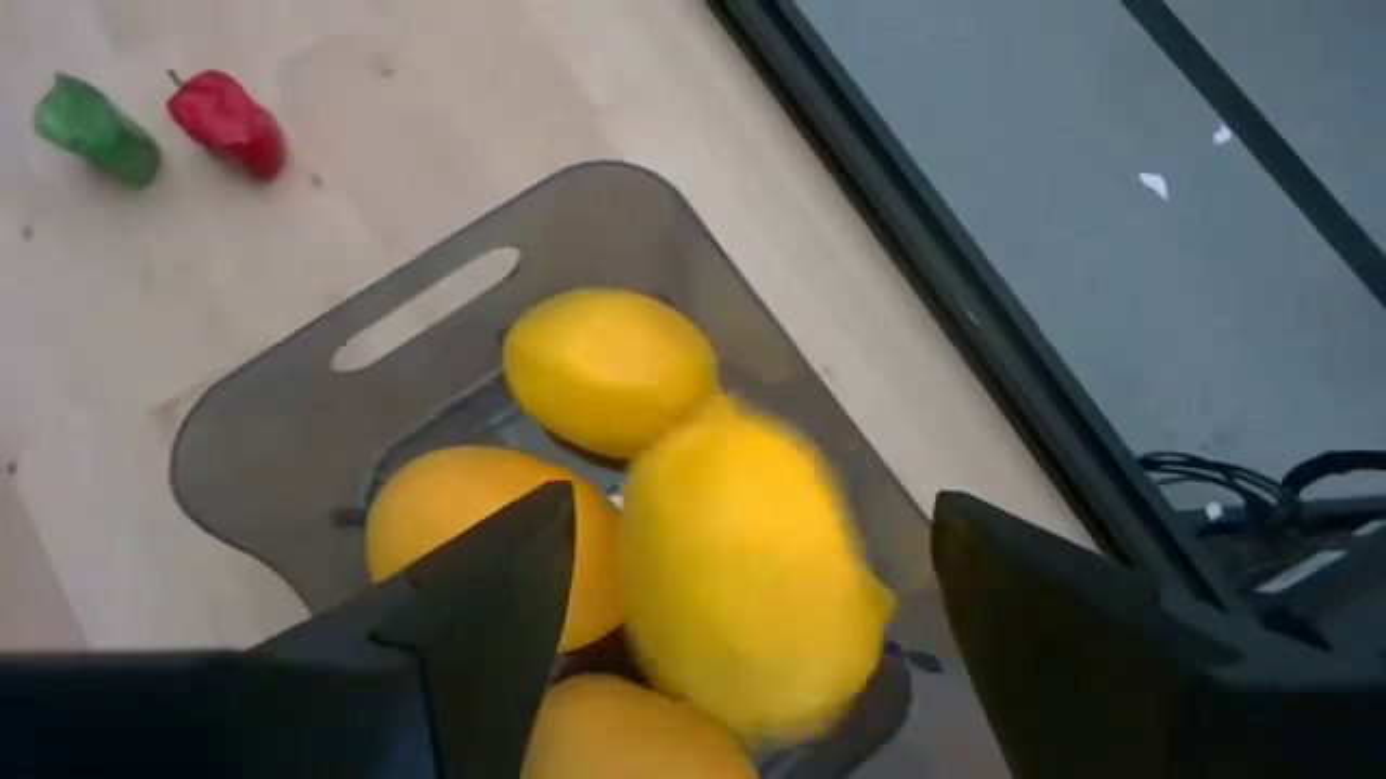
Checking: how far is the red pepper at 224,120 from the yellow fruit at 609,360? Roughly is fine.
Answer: 7 inches
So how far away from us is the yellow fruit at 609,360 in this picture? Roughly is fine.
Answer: 8 inches
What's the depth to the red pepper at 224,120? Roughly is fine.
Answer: 9 inches
